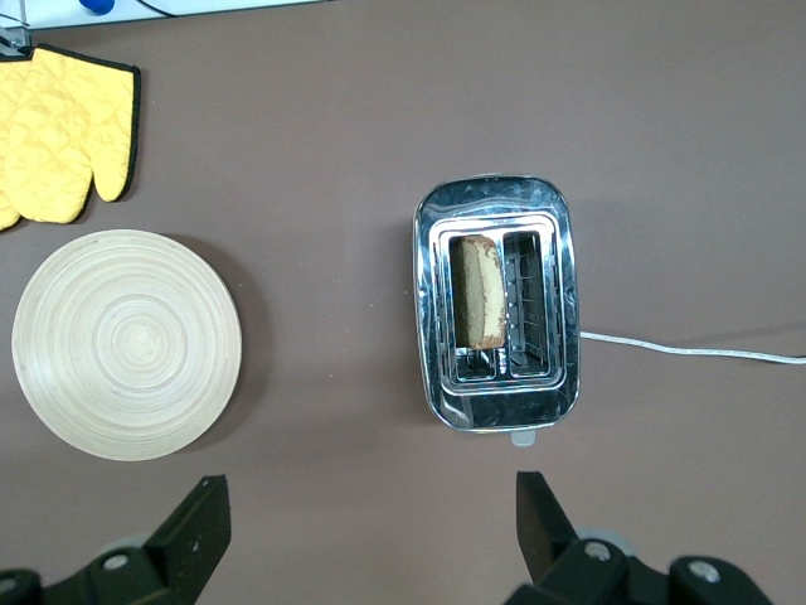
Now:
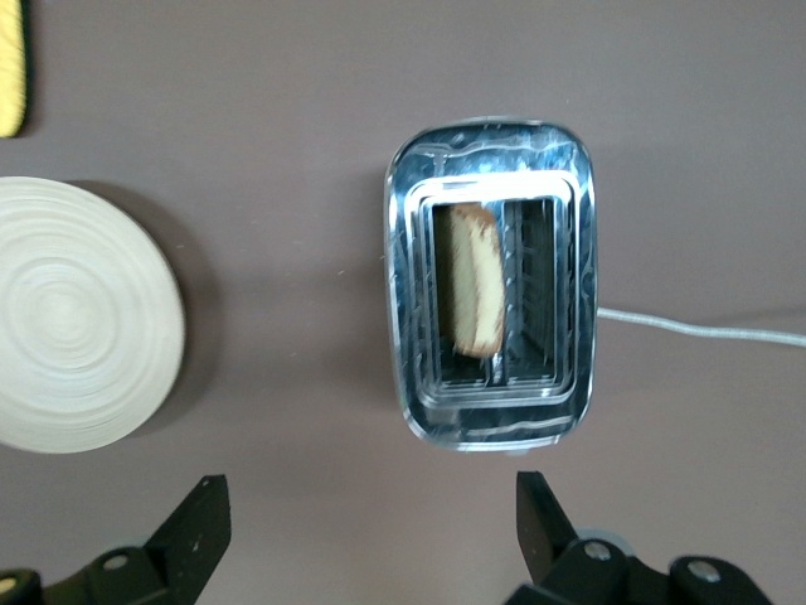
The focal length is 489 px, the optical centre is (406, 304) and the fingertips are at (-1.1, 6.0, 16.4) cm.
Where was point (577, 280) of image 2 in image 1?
[561, 293]
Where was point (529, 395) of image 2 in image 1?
[529, 383]
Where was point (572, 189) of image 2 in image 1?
[553, 224]
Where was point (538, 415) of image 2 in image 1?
[537, 401]
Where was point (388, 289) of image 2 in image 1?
[415, 301]
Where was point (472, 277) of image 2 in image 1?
[480, 285]
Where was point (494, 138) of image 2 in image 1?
[493, 187]
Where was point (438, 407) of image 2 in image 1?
[457, 394]
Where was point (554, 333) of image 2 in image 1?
[547, 335]
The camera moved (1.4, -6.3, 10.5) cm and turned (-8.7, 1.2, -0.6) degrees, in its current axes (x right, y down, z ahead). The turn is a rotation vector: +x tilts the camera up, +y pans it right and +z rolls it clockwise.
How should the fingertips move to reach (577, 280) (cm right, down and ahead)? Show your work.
Match in image 1: (561, 293)
Lens distortion: small
Corrected for the turn = (561, 293) rotated by (8.7, -1.2, 0.6) degrees = (552, 220)
Disparity in y = 220 - 280 = -60 px
Pixels from centre = 220 - 304 = -84 px
Depth = (focal length * move down - pixels from centre * move ahead) / disparity = (489 * (-6.3) - (-84) * 10.5) / (-60) = (-3080.7 - (-882)) / (-60) = -2198.7 / (-60) = 36.6 cm
Right of the camera = (x - centre x) * depth / focal length = (577 - 406) * 36.6 / 489 = 12.8 cm
Down from the camera = (y - centre y) * depth / focal length = (280 - 304) * 36.6 / 489 = -1.8 cm
Offset = (right, down, depth) - fingertips = (12.8, -1.8, 36.6) - (-1.1, 6.0, 16.4) = (13.9, -7.8, 20.2) cm
Between the fingers? no
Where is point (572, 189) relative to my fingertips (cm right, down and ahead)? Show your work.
Match in image 1: (553, 224)
Lens distortion: small
Corrected for the turn = (553, 224) rotated by (8.7, -1.2, 0.6) degrees = (548, 148)
Disparity in y = 148 - 189 = -41 px
Pixels from centre = 148 - 304 = -156 px
Depth = (focal length * move down - pixels from centre * move ahead) / disparity = (489 * (-6.3) - (-156) * 10.5) / (-41) = (-3080.7 - (-1638)) / (-41) = -1442.7 / (-41) = 35.2 cm
Right of the camera = (x - centre x) * depth / focal length = (572 - 406) * 35.2 / 489 = 11.9 cm
Down from the camera = (y - centre y) * depth / focal length = (189 - 304) * 35.2 / 489 = -8.3 cm
Offset = (right, down, depth) - fingertips = (11.9, -8.3, 35.2) - (-1.1, 6.0, 16.4) = (13.0, -14.3, 18.8) cm
Between the fingers? no
